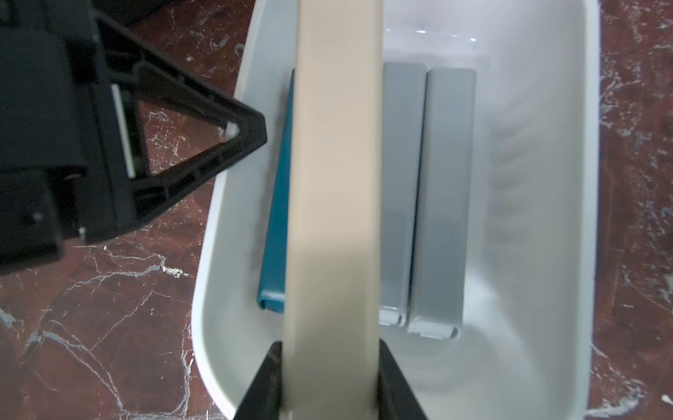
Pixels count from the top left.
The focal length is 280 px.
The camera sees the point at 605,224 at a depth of 18 cm.
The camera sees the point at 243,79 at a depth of 14 cm.
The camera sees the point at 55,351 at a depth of 22 cm.
